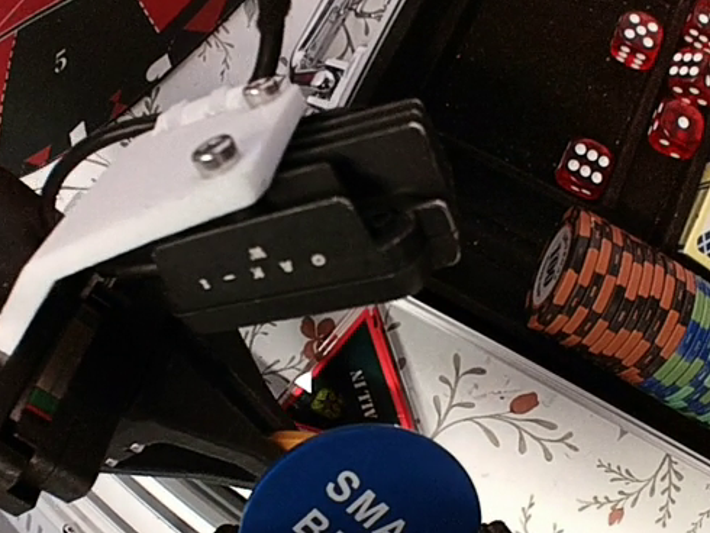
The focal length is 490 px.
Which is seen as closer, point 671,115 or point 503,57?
point 671,115

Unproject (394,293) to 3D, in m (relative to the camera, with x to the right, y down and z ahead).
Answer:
(0.006, 0.004, 0.071)

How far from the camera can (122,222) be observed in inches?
2.69

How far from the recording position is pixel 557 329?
13.0 centimetres

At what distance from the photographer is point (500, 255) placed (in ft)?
0.538

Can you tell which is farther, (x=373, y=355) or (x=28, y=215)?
(x=373, y=355)

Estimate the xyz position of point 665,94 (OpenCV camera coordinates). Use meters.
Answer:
(0.108, -0.062, 0.143)

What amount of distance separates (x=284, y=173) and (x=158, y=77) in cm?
18.2

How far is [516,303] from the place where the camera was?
6.10 inches

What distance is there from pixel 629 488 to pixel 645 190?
109mm

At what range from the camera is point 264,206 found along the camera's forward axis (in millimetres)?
66

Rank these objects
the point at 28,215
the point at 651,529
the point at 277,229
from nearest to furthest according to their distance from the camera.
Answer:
the point at 277,229 < the point at 28,215 < the point at 651,529

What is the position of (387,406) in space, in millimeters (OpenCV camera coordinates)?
(12, 51, 175)

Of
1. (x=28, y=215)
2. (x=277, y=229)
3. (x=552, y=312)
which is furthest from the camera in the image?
(x=552, y=312)

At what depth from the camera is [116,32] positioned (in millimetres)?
218

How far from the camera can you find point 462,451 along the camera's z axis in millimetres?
171

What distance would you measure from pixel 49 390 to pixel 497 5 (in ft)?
0.608

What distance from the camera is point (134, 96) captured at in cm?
21.2

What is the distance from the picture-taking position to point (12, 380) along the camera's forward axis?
80 mm

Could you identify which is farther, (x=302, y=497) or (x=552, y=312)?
(x=552, y=312)

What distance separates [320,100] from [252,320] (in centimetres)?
11.7

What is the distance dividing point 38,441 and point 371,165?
8.0cm
